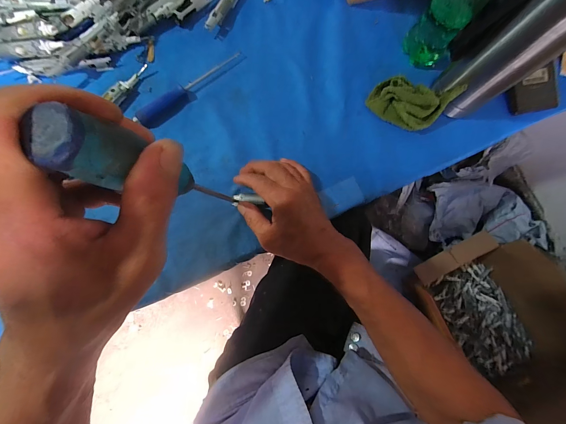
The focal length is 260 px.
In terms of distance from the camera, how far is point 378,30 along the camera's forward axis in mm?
420

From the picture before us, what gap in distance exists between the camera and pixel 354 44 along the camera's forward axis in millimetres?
409

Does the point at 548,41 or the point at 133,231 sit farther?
the point at 548,41

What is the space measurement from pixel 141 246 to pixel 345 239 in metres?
0.228

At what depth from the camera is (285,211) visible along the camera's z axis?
0.288 m

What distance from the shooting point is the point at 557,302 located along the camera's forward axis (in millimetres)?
704

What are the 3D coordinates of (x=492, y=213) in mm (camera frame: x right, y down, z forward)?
(675, 5, 827)

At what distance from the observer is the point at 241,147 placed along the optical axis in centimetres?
36.3

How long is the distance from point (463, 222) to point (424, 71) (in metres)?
0.654

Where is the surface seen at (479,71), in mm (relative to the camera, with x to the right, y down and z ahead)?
(258, -185, 337)

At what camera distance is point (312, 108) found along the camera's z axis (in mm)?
379

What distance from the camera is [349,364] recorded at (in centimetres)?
35.5

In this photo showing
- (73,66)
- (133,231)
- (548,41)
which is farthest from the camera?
(73,66)

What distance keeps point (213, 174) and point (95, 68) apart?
230 mm

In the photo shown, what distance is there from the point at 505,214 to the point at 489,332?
1.306ft

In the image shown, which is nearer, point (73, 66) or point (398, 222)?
point (73, 66)

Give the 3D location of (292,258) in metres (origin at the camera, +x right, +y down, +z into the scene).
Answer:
(0.011, 0.054, 0.298)

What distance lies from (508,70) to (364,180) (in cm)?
21.6

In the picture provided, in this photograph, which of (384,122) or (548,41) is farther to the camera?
(384,122)

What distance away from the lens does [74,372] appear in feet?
0.454

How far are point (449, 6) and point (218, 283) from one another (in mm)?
918

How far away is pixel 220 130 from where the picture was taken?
1.196 ft

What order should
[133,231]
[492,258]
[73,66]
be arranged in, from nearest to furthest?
1. [133,231]
2. [73,66]
3. [492,258]
